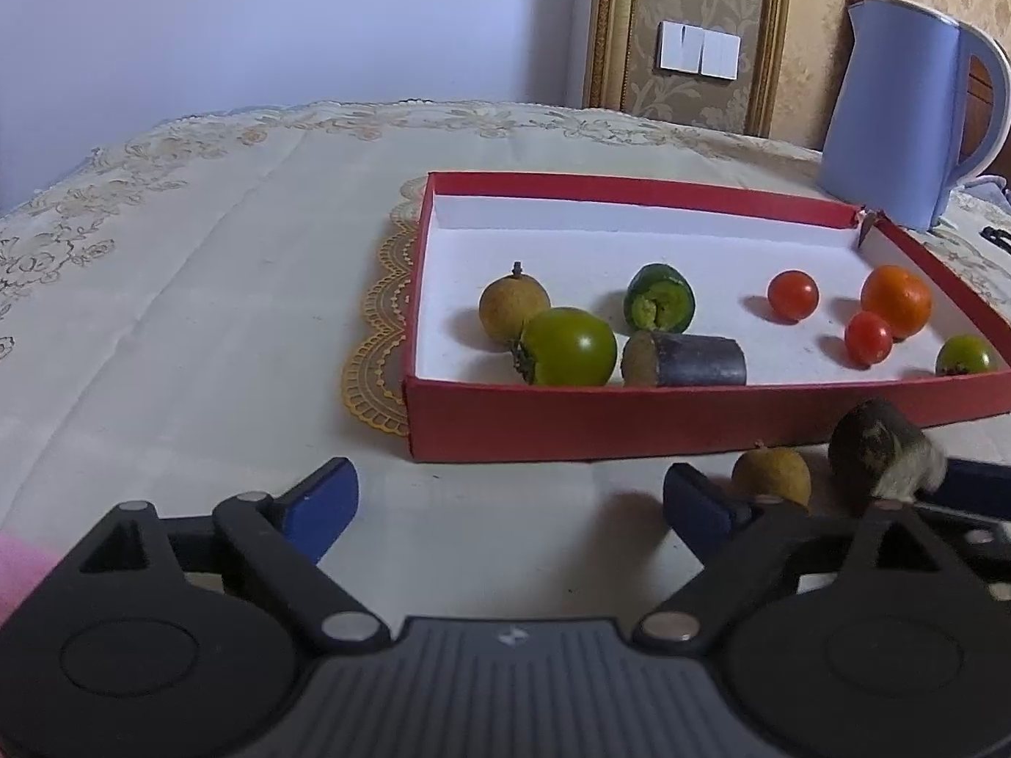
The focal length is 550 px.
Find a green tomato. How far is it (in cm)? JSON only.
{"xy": [965, 354], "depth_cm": 19.8}
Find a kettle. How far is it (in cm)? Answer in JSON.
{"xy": [895, 133], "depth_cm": 41.2}
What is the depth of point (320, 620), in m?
0.061
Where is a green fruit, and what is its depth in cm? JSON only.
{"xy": [565, 345], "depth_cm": 18.1}
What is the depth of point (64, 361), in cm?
19.3
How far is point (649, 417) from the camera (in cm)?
16.4
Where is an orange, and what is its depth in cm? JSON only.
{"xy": [895, 295], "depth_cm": 24.4}
